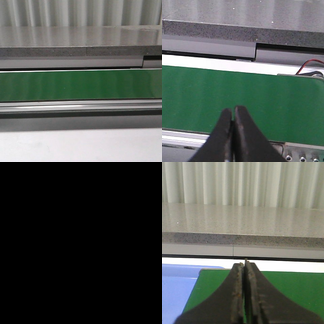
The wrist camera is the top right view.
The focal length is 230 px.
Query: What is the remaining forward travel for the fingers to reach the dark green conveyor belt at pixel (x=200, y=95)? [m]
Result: 0.192 m along the approach axis.
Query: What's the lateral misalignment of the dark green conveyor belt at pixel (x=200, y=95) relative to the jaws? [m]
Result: Maybe 0.049 m left.
